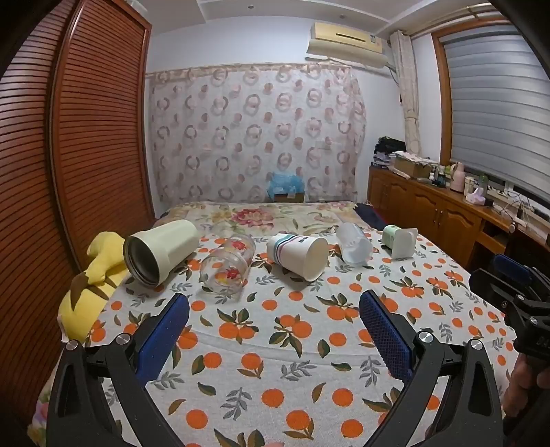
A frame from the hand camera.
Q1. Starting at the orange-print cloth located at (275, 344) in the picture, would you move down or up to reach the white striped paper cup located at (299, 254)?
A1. Up.

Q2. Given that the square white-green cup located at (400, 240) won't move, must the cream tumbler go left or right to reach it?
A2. Right.

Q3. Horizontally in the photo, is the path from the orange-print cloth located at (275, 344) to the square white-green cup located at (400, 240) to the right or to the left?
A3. Right.

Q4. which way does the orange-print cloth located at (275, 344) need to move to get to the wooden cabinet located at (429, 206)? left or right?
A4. Right.

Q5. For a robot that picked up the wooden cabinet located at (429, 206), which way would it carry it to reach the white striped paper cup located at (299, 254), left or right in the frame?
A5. Left.

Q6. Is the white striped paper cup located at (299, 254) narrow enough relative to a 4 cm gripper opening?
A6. Nope.

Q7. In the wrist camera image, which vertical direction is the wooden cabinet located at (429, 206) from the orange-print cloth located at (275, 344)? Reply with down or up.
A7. Up.

